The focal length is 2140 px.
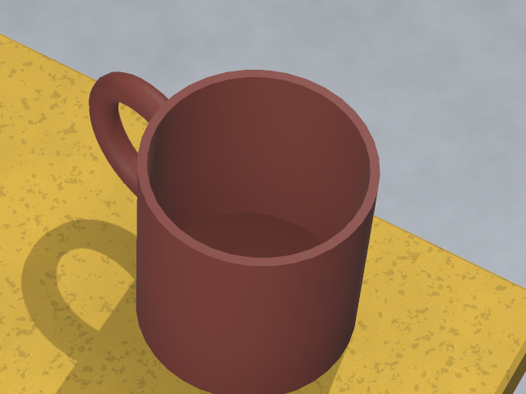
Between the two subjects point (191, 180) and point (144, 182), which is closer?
point (144, 182)

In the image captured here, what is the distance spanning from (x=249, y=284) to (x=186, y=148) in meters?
0.07

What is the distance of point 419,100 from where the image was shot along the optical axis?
1807 mm

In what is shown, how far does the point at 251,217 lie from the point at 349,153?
0.222 feet

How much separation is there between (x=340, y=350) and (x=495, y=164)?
1084 mm

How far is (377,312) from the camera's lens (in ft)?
2.36

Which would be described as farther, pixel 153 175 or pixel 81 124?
pixel 81 124

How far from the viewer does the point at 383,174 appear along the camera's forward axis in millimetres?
1761

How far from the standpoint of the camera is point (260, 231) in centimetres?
73.1

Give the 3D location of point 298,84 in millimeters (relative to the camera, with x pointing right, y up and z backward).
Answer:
(11, 35, -673)

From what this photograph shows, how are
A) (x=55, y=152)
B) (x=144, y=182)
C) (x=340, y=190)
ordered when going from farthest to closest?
(x=55, y=152)
(x=340, y=190)
(x=144, y=182)

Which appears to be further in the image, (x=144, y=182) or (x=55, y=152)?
(x=55, y=152)

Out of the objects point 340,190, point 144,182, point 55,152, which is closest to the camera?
point 144,182

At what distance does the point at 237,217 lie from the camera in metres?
0.73

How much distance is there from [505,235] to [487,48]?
0.638 ft

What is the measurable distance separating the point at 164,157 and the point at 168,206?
0.03 m

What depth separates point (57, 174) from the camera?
74.5 cm

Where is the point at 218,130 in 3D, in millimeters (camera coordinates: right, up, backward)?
(-15, 22, -693)

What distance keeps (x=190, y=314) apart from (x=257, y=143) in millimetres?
69

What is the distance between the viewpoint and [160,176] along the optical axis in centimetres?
68.7

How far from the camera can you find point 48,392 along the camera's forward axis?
2.280ft

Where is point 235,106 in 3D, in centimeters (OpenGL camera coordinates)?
(-0.9, 2.9, -68.5)

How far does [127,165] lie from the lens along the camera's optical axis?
717 millimetres
